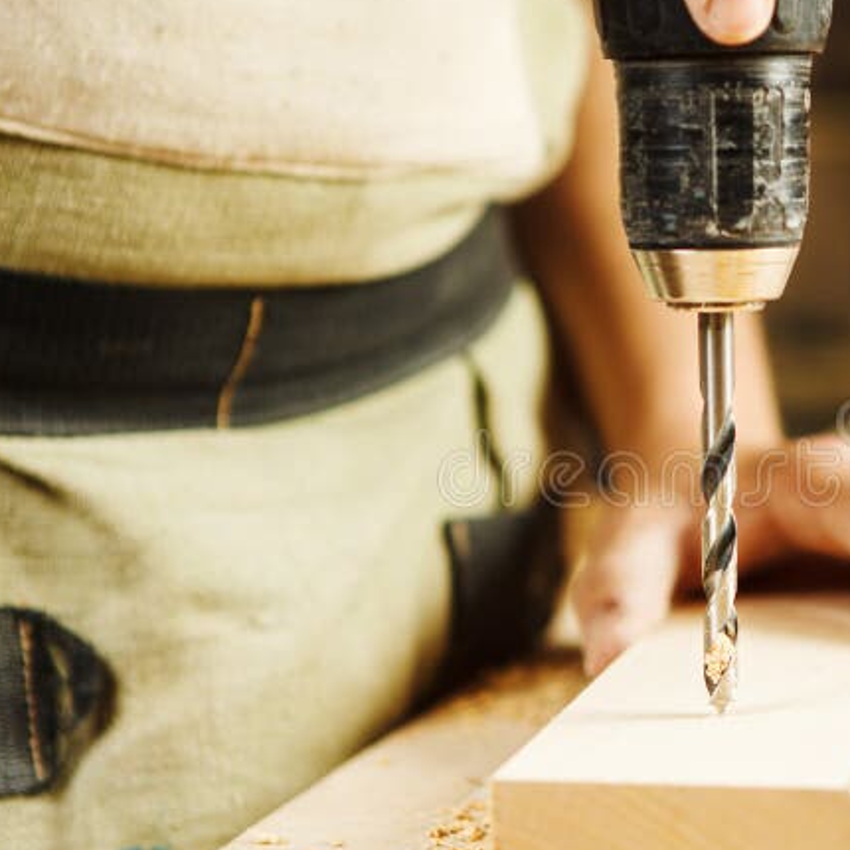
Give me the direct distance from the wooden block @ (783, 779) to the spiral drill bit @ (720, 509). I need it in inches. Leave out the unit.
3.3
